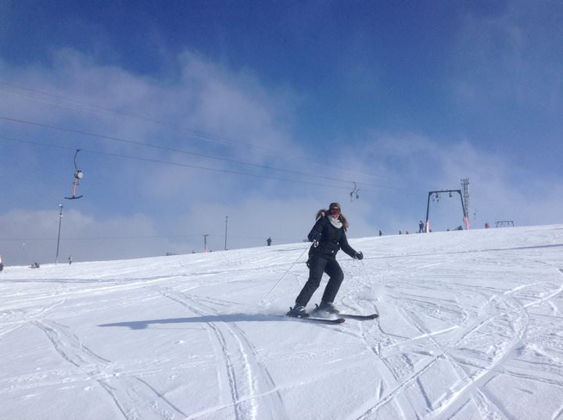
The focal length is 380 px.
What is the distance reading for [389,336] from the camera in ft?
14.1

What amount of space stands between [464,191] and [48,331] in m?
62.4

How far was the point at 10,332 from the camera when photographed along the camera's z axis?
5.51m

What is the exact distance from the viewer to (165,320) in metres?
5.72

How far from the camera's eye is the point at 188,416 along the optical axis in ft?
8.62

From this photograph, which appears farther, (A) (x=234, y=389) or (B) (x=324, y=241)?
(B) (x=324, y=241)

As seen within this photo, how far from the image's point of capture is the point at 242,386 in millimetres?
3059

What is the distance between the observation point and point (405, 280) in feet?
27.6

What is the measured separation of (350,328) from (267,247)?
18.8m

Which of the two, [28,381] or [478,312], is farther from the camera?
[478,312]

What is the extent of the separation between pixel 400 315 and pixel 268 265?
875cm

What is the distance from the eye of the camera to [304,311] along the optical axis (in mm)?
5355

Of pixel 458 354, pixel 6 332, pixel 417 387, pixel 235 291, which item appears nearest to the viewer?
pixel 417 387

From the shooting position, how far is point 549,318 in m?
4.65

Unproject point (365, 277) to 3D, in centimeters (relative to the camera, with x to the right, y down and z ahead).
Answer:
(204, 164, 928)

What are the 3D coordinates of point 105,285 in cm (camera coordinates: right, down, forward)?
(-521, 223, 1133)

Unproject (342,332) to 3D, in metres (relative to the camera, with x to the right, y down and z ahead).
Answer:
(0.72, 1.45, 4.52)

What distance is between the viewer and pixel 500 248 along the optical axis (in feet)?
44.5

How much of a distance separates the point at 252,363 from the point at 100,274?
1286 centimetres

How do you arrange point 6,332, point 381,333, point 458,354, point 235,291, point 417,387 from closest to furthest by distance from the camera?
1. point 417,387
2. point 458,354
3. point 381,333
4. point 6,332
5. point 235,291

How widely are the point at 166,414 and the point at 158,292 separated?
6.83 meters

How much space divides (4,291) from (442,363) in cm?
1179
